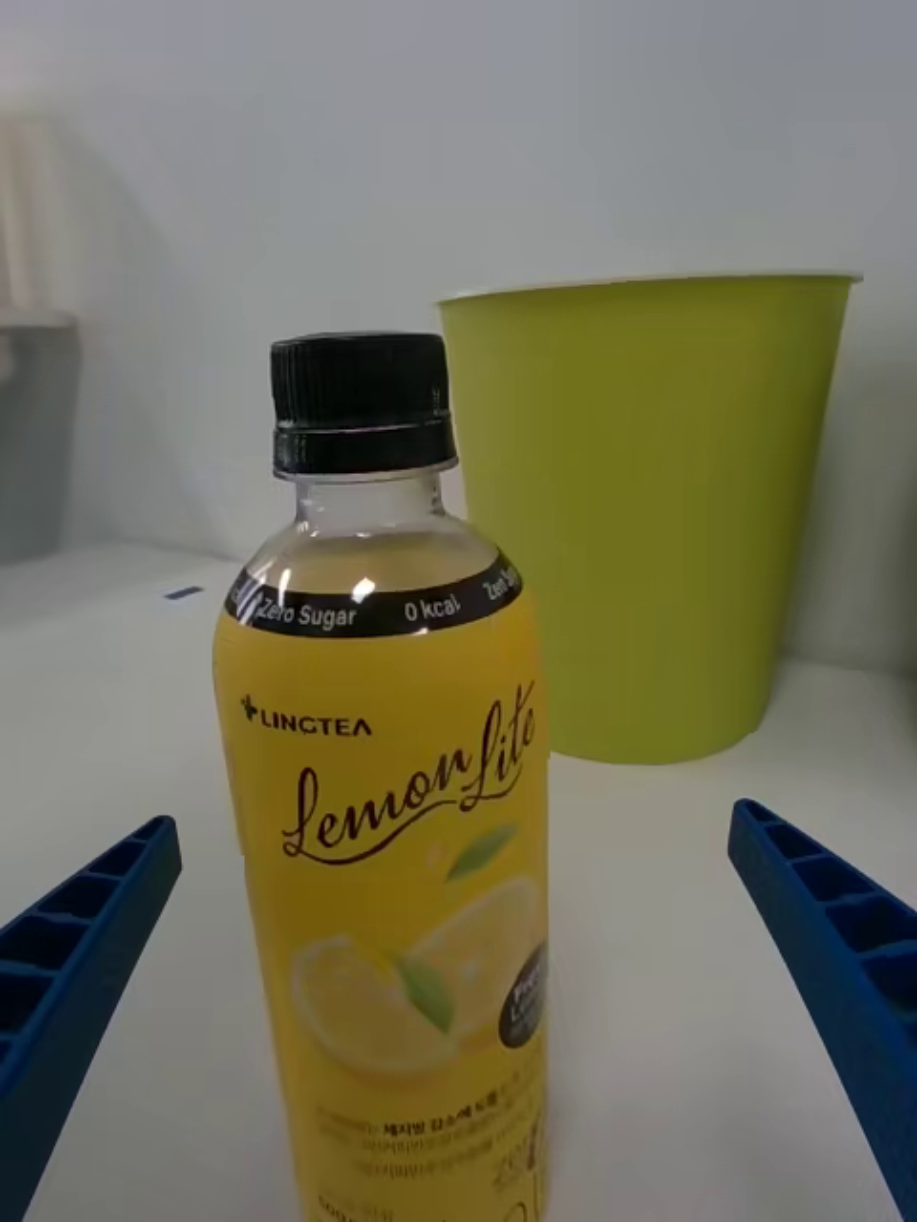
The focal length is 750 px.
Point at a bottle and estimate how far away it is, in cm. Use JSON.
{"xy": [392, 860], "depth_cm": 12.4}
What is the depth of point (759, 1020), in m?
0.233
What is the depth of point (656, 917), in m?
0.278
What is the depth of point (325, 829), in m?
0.123
